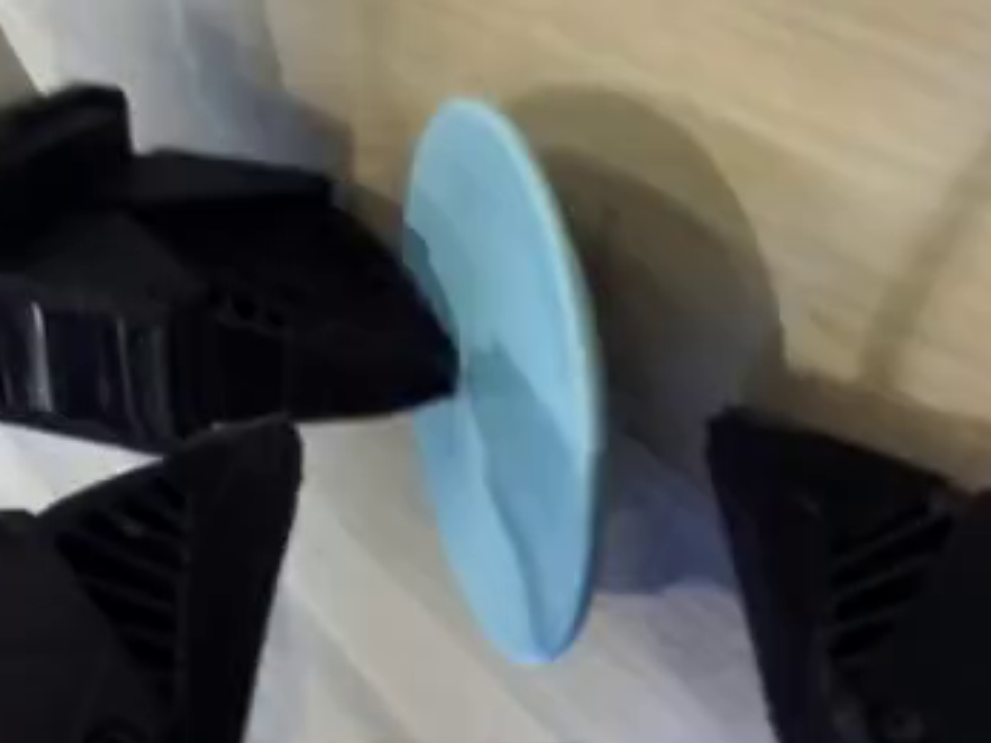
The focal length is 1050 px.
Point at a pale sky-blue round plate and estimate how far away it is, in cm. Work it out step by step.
Pixel: (512, 435)
Edges: (490, 107), (525, 660)
Apparent span = √((525 − 490)² + (660 − 107)²) = 554 px
Actual span ≈ 11.0 cm
Distance = focal length × actual span / apparent span = 1050 × 11.0 / 554 = 20.8 cm
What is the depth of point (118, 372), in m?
0.216
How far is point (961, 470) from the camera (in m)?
0.178
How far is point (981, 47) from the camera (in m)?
0.160
